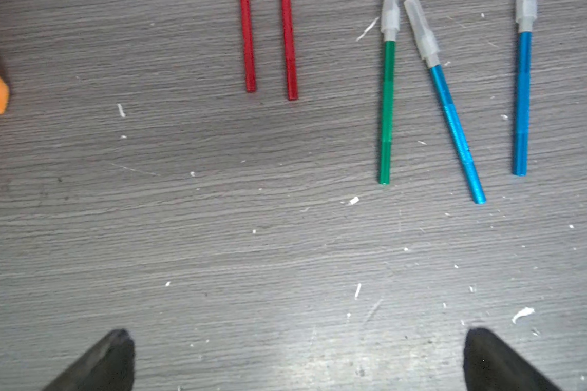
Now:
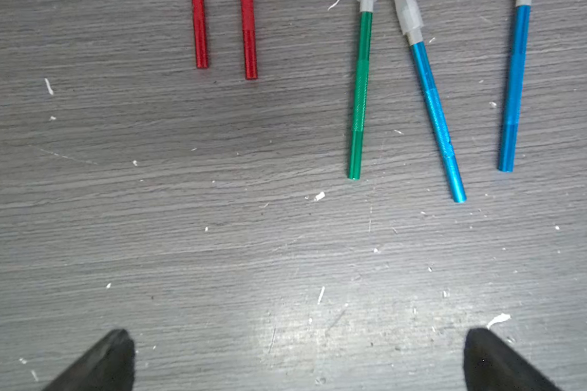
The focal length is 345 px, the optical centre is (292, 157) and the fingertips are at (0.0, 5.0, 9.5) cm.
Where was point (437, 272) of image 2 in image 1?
[462, 269]
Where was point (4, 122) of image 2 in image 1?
[82, 141]
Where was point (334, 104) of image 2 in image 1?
[364, 120]
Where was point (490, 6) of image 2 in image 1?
[496, 33]
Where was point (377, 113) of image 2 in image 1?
[402, 127]
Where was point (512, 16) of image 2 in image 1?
[516, 41]
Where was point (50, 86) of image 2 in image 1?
[122, 110]
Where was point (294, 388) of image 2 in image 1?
[335, 380]
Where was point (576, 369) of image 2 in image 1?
out of view
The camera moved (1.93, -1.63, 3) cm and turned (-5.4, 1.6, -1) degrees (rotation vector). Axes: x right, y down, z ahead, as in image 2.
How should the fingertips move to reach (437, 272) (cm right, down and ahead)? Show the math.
In image 1: (462, 269)
Lens distortion: small
Corrected for the turn = (462, 269) rotated by (5.4, -1.6, 1) degrees = (444, 236)
Shift in y = 236 - 272 = -36 px
Pixels from centre = 236 - 157 = 79 px
Depth = (focal length * move down - pixels from centre * move ahead) / shift = (345 * (-1.63) - 79 * 3) / (-36) = (-562.35 - 237) / (-36) = -799.35 / (-36) = 22.2 cm
Right of the camera: about 9.3 cm
Down from the camera: about 7.0 cm
From the fingertips = (right, down, depth) - fingertips = (9.3, 7.0, 22.2) - (0.0, 5.0, 9.5) = (9.3, 2.0, 12.7) cm
Would closing now pinch that exact spot? no
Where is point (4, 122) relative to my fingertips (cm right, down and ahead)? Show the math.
In image 1: (82, 141)
Lens distortion: small
Corrected for the turn = (82, 141) rotated by (5.4, -1.6, 1) degrees = (67, 104)
Shift in x = 67 - 4 = 63 px
Pixels from centre = 67 - 292 = -225 px
Depth = (focal length * move right - pixels from centre * move ahead) / shift = (345 * 1.93 - (-225) * 3) / 63 = (665.85 - (-675)) / 63 = 1340.85 / 63 = 21.3 cm
Right of the camera: about -17.9 cm
Down from the camera: about -2.0 cm
From the fingertips = (right, down, depth) - fingertips = (-17.9, -2.0, 21.3) - (0.0, 5.0, 9.5) = (-17.9, -7.0, 11.8) cm
Would closing now pinch that exact spot? no
